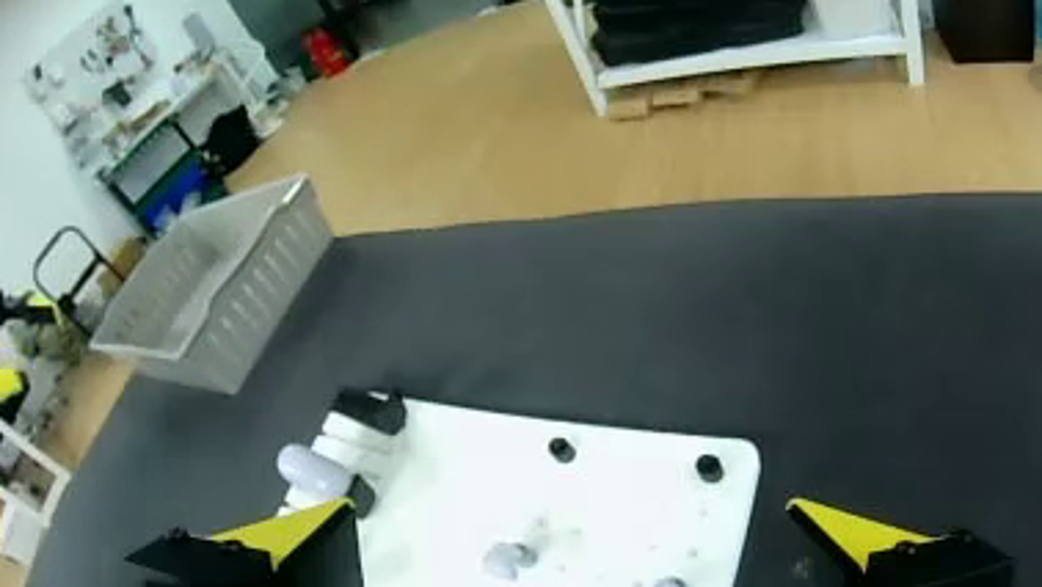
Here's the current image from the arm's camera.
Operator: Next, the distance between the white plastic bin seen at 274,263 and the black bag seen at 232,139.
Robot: About 4247 mm
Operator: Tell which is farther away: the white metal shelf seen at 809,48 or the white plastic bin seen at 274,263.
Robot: The white metal shelf
